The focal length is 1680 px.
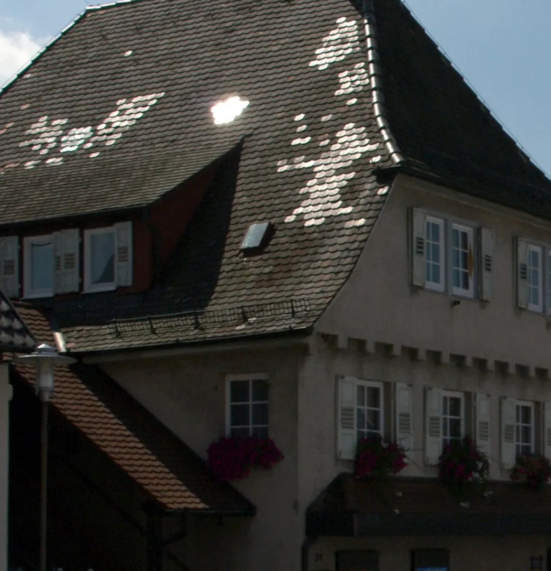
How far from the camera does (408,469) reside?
2659cm

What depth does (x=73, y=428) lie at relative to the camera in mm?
24184

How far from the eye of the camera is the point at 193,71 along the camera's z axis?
3143 cm

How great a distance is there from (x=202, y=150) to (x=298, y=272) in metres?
4.31

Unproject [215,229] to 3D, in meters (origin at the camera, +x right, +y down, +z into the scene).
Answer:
(-0.98, -0.91, 27.47)

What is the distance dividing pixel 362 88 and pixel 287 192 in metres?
2.53

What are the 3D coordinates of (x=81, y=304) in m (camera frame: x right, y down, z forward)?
(-3.20, 0.31, 28.01)

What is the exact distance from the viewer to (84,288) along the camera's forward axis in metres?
28.1

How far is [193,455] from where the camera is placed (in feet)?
83.9

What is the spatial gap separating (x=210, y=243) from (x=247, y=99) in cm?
369

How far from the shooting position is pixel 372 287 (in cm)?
2573

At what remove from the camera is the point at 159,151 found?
29.3 m

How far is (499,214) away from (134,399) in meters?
7.28

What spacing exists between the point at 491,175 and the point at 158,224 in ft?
19.5

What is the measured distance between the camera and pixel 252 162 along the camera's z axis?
1111 inches

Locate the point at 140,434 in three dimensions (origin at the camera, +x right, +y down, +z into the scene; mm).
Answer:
(-2023, 2234, 25240)

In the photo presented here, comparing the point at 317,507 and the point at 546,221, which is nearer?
the point at 317,507

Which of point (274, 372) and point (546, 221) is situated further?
point (546, 221)

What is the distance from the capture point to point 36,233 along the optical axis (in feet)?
94.7

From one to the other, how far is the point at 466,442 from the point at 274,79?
7434mm
